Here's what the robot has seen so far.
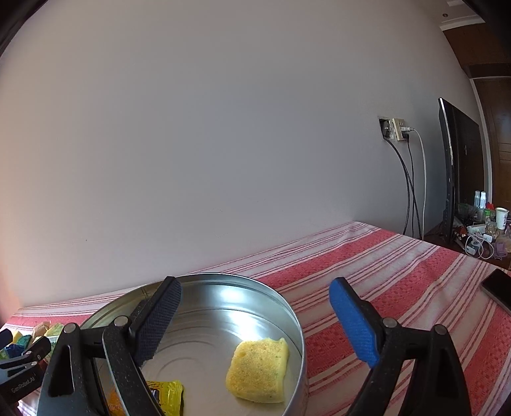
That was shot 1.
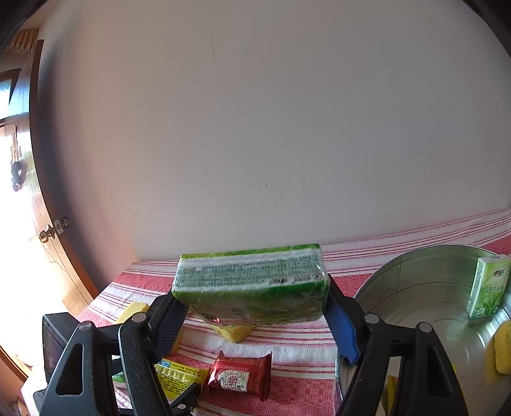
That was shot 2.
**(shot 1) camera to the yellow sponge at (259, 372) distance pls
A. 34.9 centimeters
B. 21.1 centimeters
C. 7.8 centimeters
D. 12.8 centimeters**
D

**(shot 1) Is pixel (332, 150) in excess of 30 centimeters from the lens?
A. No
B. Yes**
B

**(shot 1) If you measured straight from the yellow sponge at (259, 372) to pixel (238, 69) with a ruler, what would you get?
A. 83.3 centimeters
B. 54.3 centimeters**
B

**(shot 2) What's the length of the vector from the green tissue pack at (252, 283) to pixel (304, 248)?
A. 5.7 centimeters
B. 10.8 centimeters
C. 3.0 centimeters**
C

